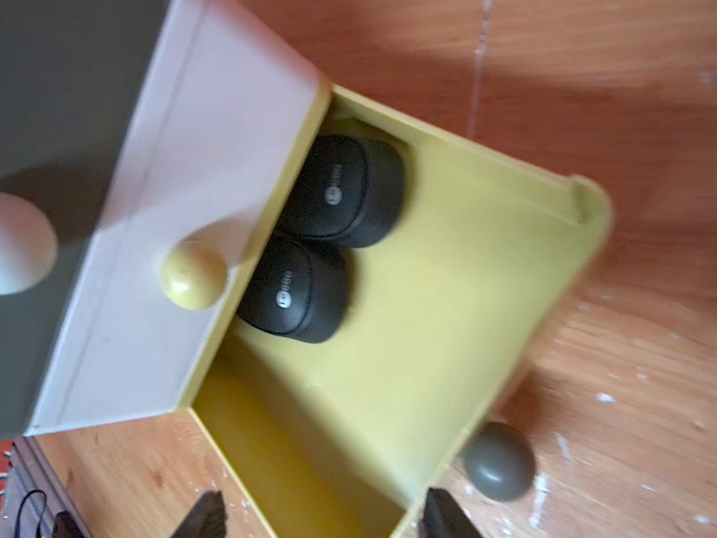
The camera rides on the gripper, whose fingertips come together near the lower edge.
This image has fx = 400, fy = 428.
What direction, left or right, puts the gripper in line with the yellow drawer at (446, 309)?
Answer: right
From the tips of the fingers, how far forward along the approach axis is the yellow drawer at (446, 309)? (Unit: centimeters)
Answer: 11.9
